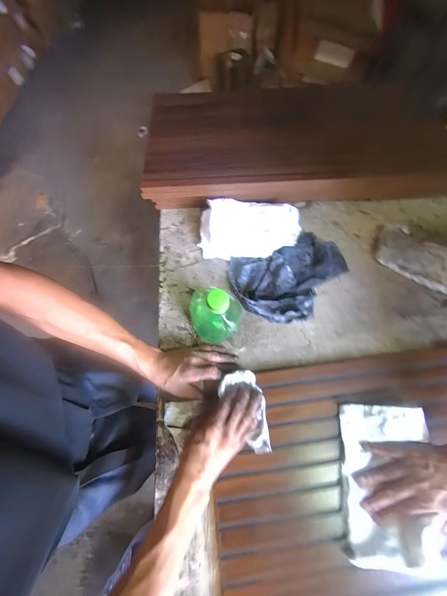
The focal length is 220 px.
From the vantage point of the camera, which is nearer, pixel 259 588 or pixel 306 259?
pixel 259 588

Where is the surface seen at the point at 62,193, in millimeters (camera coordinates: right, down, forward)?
(-1374, -892, 1843)

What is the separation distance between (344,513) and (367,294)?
396 millimetres

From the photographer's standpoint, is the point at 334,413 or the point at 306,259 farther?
the point at 306,259

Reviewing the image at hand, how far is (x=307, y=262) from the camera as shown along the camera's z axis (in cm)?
50.1

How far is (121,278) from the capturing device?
143.3cm

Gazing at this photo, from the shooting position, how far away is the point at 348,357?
42.9 cm

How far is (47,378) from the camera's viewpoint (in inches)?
10.66

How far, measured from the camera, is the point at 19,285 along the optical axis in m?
0.277

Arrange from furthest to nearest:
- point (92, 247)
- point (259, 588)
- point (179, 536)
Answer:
point (92, 247) → point (259, 588) → point (179, 536)

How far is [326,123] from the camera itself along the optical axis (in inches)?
29.72

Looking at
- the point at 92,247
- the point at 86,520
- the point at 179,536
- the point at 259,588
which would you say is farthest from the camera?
the point at 92,247

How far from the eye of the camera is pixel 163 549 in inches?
10.48

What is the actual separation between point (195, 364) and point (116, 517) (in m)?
1.128

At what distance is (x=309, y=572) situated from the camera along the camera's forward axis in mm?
314

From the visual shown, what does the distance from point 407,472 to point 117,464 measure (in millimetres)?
498

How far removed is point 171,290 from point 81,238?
4.784ft

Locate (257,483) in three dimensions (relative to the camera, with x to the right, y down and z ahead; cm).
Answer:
(5.6, 30.5, 35.7)

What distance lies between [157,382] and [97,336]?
130mm

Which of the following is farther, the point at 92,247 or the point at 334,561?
the point at 92,247

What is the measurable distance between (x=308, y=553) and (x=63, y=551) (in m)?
1.230

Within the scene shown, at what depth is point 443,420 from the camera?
0.377 metres

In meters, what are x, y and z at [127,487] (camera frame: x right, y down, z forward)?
(-0.213, 0.422, 0.482)
